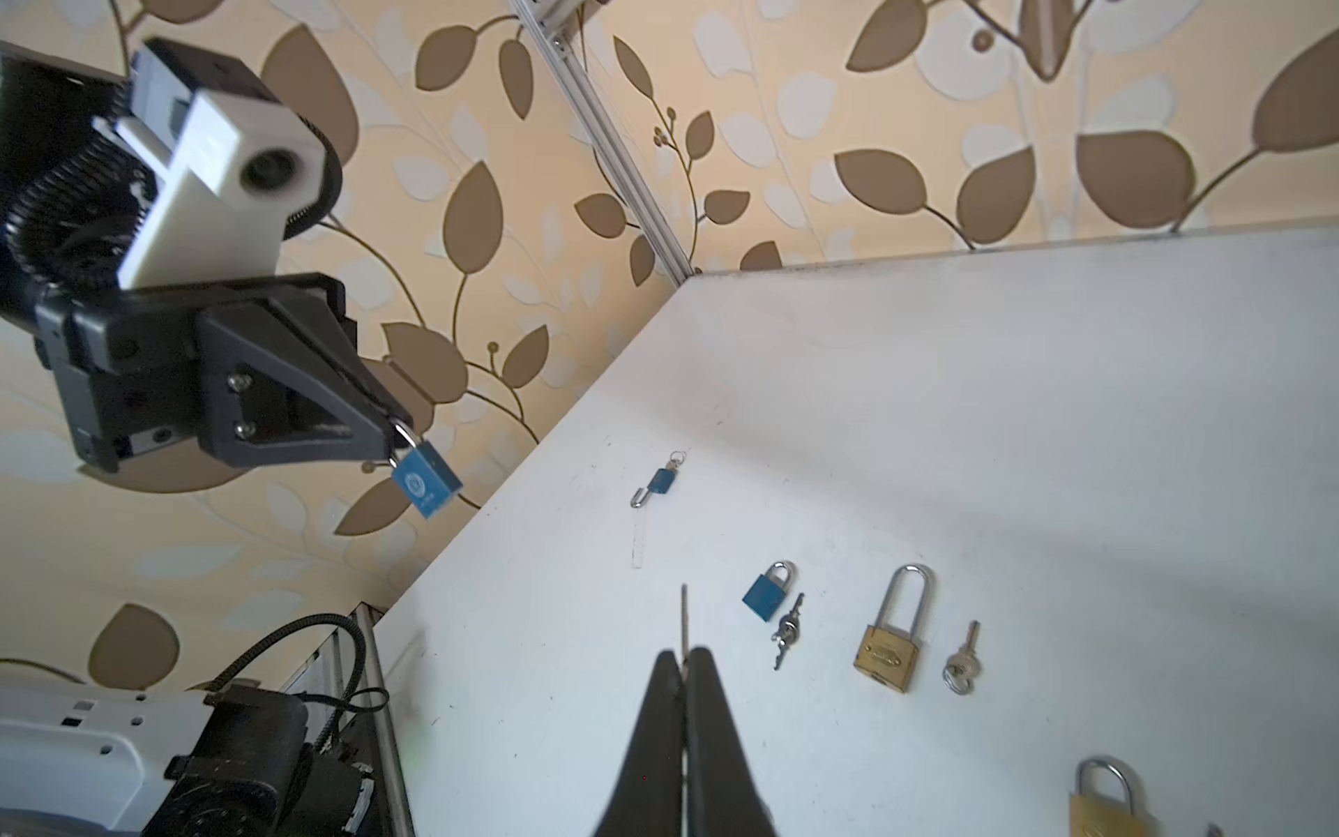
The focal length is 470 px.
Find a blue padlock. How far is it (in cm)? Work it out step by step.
Pixel: (427, 482)
Opposite edges: (395, 480), (434, 448)
Size in the image = √((434 − 395)² + (480 − 448)²) = 50 px
Physical size ≈ 2.0 cm
Depth = focal length × physical size / size in the image = 470 × 2.0 / 50 = 18.8 cm
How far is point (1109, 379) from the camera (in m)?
0.34
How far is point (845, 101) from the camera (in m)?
0.51
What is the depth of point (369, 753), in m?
0.45
